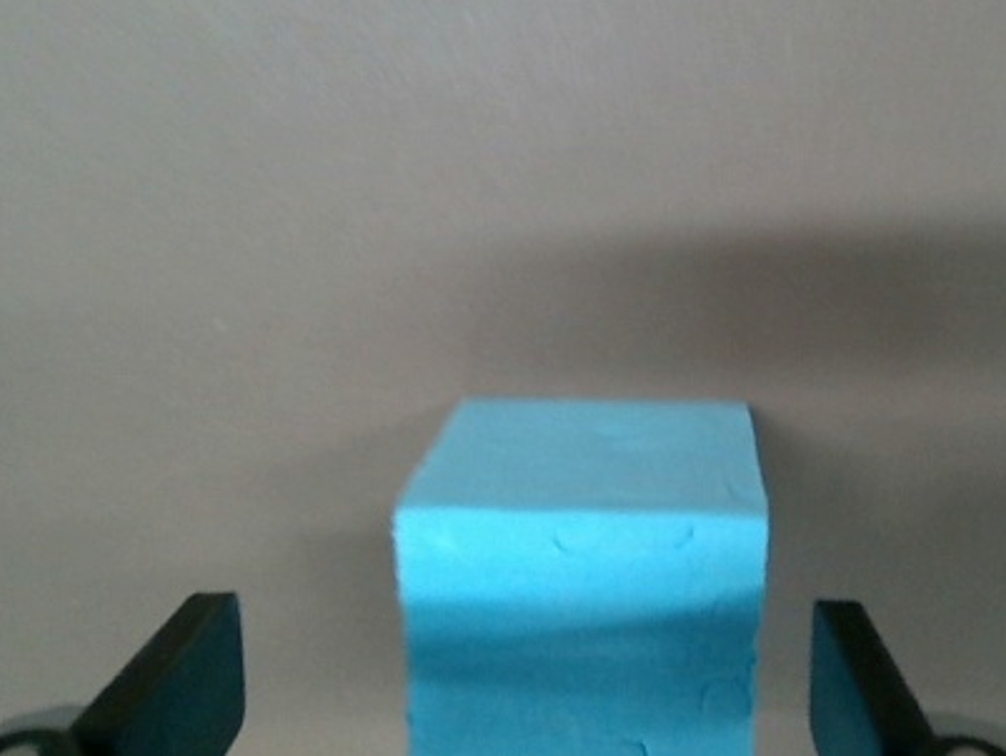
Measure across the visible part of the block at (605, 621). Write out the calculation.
True span ≈ 5.9 cm
Edges: (404, 618), (757, 625)
Span in pixels = √((757 − 404)² + (625 − 618)²) = 353 px
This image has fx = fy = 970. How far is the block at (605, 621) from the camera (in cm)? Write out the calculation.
Depth = focal length × true span / span in pixels = 970 × 5.9 / 353 = 16.2 cm
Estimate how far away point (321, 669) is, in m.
0.234
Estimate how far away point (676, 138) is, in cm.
20.4
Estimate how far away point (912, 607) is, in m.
0.217
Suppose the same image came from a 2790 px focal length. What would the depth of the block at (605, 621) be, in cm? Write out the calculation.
Depth = focal length × true span / span in pixels = 2790 × 5.9 / 353 = 46.6 cm
